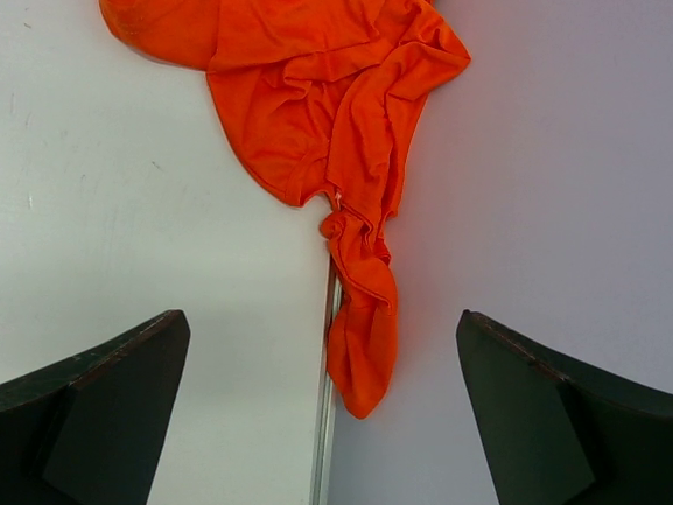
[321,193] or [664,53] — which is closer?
[664,53]

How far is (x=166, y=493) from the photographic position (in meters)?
0.35

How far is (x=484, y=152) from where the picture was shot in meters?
0.42

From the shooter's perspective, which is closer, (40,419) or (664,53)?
(40,419)

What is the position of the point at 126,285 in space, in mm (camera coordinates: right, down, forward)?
(-158, 25, 339)

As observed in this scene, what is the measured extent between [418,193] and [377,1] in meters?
0.18

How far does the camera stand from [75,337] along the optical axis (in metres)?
0.32

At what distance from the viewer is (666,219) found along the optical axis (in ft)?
1.00

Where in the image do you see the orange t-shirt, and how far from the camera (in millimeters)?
[301,84], 416 millimeters

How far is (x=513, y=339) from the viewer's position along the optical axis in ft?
0.36

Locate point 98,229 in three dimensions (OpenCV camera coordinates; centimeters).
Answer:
(-17.4, -1.7, 32.7)

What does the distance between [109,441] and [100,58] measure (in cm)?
32.3

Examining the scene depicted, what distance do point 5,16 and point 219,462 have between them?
1.201ft

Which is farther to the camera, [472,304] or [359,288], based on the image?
[359,288]

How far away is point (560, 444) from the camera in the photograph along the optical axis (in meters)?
0.08

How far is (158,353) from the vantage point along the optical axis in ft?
0.40

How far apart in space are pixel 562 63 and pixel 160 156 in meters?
0.33

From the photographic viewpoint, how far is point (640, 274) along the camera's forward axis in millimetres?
315
